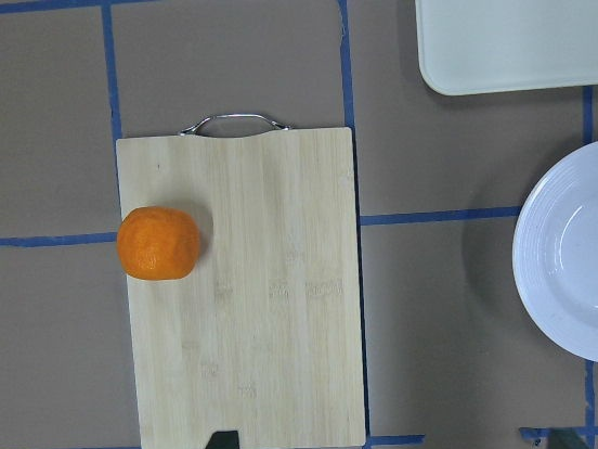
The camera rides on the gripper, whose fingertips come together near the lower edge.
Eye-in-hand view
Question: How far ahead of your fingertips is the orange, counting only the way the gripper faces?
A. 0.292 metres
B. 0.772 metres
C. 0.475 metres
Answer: A

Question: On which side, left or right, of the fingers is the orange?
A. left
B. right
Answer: A

